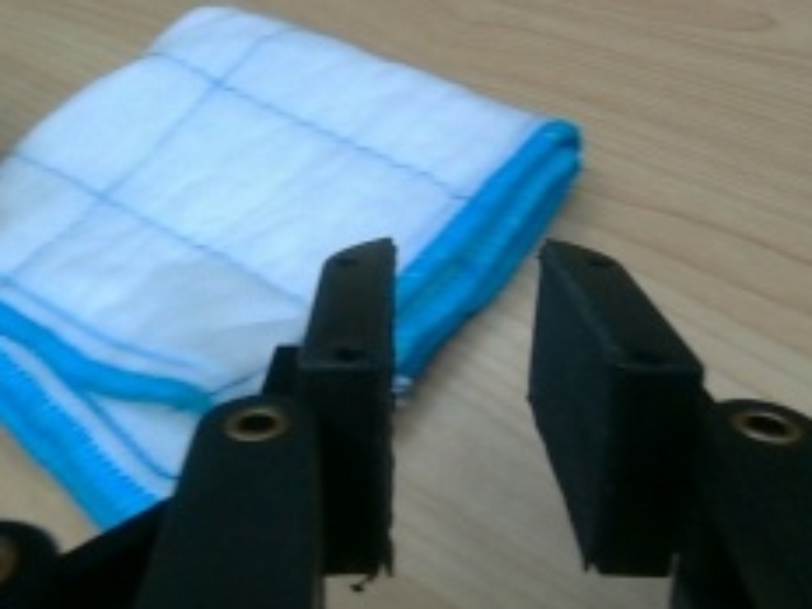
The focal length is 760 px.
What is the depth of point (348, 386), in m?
0.073
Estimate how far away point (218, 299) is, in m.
0.176
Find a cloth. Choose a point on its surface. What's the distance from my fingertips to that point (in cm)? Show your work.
Where the fingertips would meet: at (451, 316), depth ≈ 11.2 cm
Cloth: at (229, 236), depth ≈ 18.9 cm
Ahead = object depth - fingertip depth = 18.9 - 11.2 = 7.7 cm
Right of the fingertips ≈ -4.9 cm
Down from the fingertips ≈ -1.5 cm
Straight-line distance = sqrt(ahead^2 + right^2 + down^2) = sqrt(7.7^2 + (-4.9)^2 + (-1.5)^2) = 9.2 cm
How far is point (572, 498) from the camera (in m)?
0.085
